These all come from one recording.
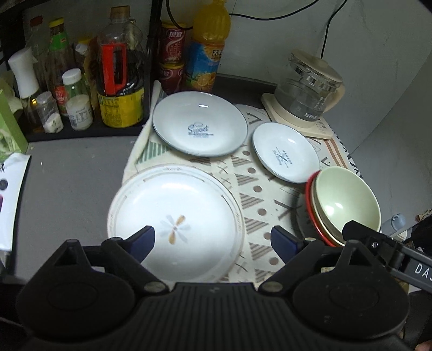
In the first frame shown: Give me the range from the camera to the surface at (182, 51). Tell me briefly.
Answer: 38.9 cm.
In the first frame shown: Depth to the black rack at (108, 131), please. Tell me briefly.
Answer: I'd say 35.4 cm.
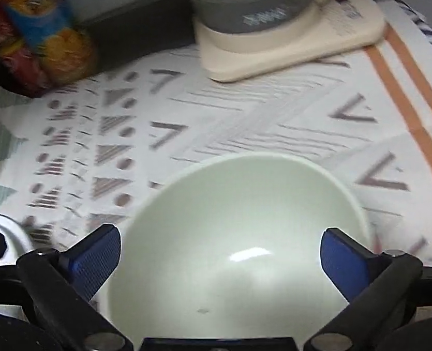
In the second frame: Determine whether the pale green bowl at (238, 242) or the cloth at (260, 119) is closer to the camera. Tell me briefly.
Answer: The pale green bowl is in front.
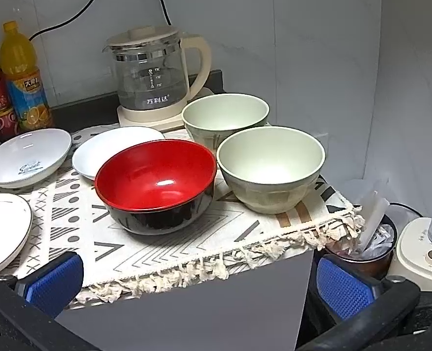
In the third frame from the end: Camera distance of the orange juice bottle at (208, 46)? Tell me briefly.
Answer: Roughly 35.3 cm.
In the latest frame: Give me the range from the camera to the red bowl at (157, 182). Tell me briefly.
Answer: The depth is 53.4 cm.
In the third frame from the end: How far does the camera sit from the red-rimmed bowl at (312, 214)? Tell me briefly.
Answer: That's 27.5 cm.
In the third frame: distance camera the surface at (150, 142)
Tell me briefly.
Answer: Close to 53.2 cm.
